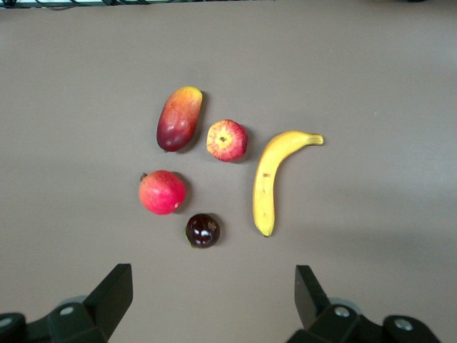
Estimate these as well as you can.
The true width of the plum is 5.9 centimeters.
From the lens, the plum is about 46.7 centimeters away.
